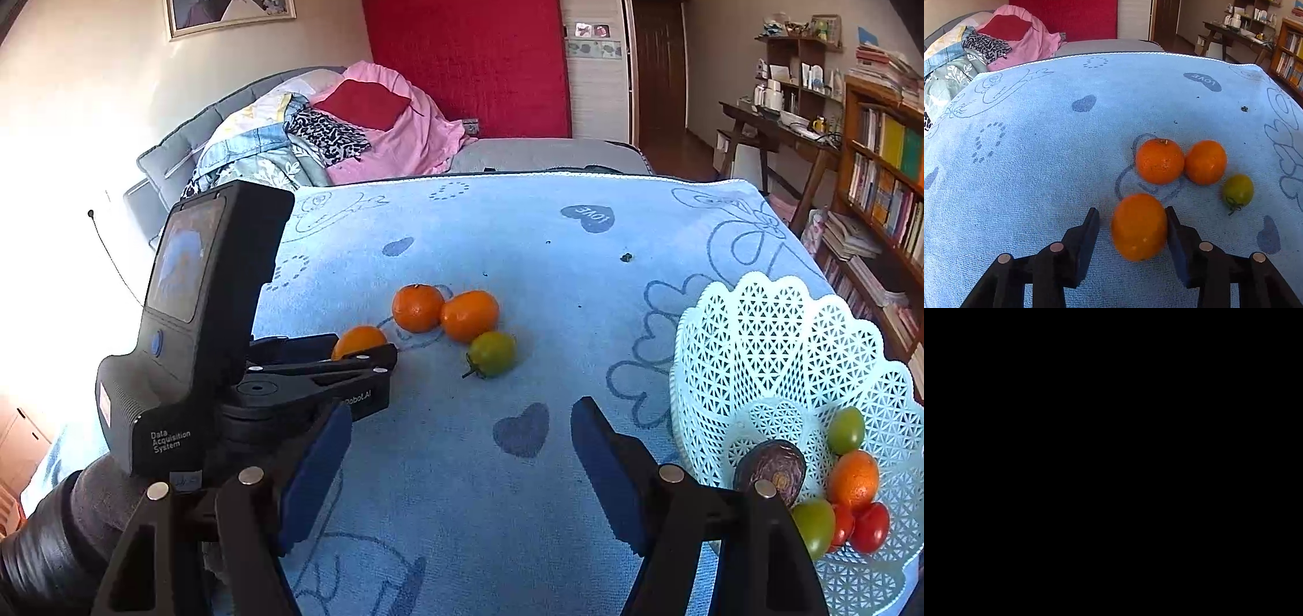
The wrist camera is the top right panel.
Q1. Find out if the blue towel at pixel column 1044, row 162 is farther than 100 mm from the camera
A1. Yes

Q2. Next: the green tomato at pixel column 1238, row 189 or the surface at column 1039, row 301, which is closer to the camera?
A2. The surface at column 1039, row 301

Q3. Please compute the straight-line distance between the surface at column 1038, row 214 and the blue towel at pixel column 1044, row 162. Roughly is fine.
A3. ~5 cm

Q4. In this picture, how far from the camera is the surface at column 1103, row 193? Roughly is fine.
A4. ~14 cm

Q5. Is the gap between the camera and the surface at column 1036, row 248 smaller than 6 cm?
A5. No

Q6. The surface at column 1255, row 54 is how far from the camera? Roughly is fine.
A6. ~147 cm

